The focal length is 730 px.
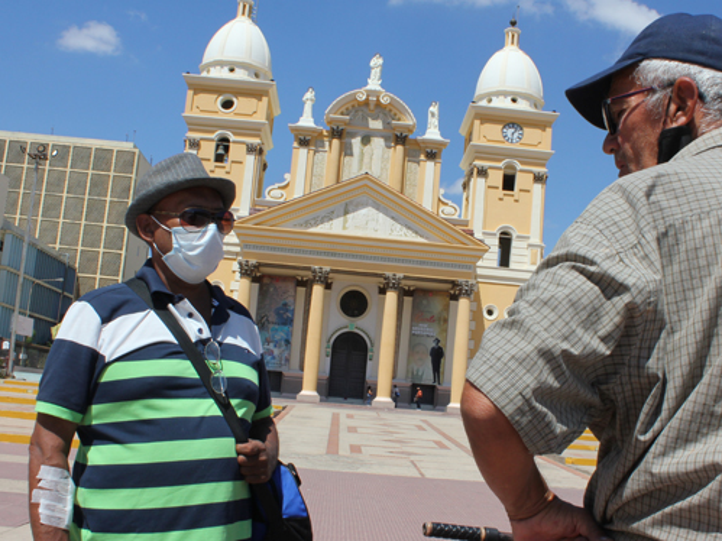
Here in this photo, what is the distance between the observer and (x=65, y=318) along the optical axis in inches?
90.9

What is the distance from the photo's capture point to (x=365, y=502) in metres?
7.44

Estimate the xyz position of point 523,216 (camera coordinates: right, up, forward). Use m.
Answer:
(7.36, 2.47, 32.89)

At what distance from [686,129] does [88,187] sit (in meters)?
65.7

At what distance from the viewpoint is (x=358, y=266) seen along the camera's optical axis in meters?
28.7

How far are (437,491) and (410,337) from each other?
21.9 metres

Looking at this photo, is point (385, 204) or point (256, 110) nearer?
point (385, 204)

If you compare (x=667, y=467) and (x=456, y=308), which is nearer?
(x=667, y=467)

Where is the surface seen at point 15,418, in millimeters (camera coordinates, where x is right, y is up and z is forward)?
(-6560, -2821, 14360)

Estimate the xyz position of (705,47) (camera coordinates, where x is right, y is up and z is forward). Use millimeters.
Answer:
(754, 490, 1561)

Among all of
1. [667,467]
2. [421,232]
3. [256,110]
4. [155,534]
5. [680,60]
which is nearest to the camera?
[667,467]

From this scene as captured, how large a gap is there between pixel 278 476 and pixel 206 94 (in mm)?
33463

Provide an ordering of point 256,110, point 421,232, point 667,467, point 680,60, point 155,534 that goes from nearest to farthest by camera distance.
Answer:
1. point 667,467
2. point 680,60
3. point 155,534
4. point 421,232
5. point 256,110

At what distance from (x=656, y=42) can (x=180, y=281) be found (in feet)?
5.93

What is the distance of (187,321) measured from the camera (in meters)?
2.54

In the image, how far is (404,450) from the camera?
12.8 meters

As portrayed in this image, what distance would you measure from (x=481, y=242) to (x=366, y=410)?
7.97 meters

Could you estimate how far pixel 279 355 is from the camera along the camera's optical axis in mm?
30008

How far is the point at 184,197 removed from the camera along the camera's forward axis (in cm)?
272

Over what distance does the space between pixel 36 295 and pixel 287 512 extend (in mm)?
54544

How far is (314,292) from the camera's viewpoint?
92.9 feet

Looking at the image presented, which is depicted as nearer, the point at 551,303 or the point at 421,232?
the point at 551,303

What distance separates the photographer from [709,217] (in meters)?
1.33
